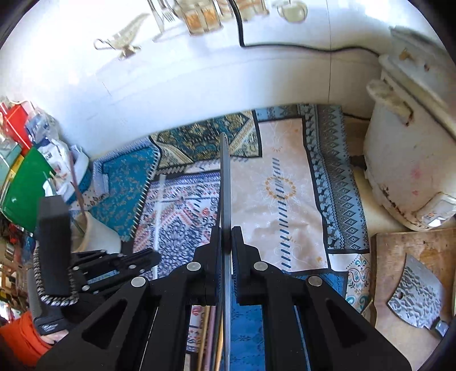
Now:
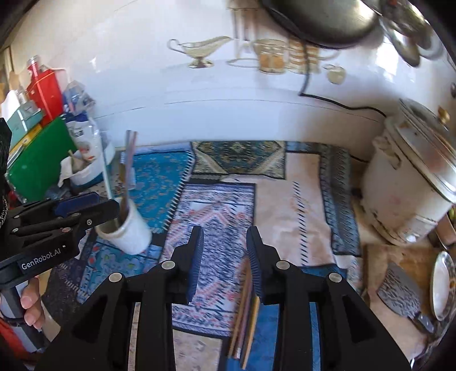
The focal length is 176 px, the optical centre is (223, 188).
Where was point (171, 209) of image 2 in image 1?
[137, 214]
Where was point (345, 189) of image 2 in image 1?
[341, 158]
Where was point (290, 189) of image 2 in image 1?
[267, 169]
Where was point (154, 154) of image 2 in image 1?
[123, 156]
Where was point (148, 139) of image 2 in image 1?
[112, 143]
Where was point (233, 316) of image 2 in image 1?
[199, 332]
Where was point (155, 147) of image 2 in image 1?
[120, 150]
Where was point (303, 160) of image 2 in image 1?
[282, 128]
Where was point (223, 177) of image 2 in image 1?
[188, 167]
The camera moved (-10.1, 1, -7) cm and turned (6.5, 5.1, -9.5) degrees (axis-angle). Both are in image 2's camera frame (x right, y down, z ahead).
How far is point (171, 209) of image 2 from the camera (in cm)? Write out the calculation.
Match in image 1: (137, 214)
Lens distortion: too large to triangulate
Depth ≈ 37.9 cm
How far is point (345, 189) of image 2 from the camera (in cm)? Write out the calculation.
Match in image 1: (341, 158)
Lens distortion: too large to triangulate
Depth ≈ 34.0 cm
